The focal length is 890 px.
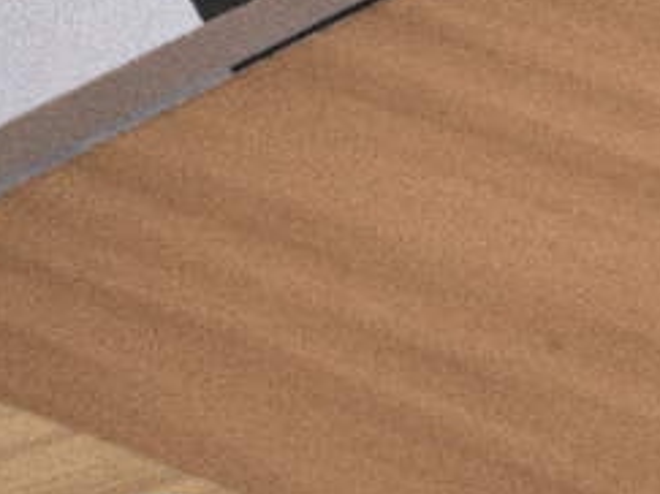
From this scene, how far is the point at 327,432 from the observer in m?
0.142

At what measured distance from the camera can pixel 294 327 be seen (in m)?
0.145

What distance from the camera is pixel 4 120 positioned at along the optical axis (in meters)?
0.131

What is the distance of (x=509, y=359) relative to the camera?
14.1cm

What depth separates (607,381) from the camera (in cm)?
13.9

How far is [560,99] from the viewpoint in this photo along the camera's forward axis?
0.482ft
